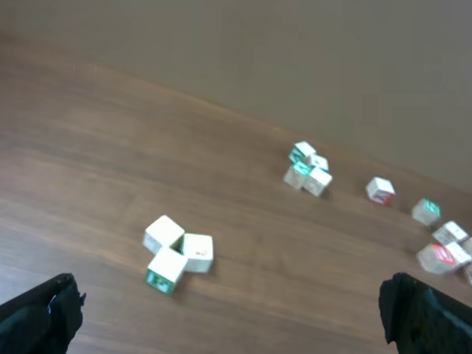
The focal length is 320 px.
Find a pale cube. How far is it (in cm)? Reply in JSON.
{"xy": [163, 234], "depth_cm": 33.7}
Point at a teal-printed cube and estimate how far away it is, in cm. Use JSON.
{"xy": [304, 150], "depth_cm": 53.3}
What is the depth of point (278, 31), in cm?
51.6
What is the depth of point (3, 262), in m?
0.297
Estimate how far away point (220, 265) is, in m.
0.366
